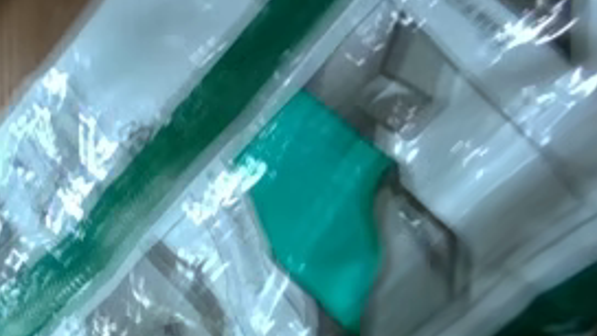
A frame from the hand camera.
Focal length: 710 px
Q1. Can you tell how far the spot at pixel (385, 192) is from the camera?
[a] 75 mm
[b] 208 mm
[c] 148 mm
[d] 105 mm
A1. [d] 105 mm

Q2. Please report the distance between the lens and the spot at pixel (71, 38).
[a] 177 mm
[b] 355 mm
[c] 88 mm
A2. [a] 177 mm

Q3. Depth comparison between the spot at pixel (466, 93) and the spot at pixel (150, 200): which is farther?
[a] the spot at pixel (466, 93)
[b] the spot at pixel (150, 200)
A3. [b] the spot at pixel (150, 200)

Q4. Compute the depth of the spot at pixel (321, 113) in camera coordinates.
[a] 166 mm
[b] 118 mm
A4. [b] 118 mm

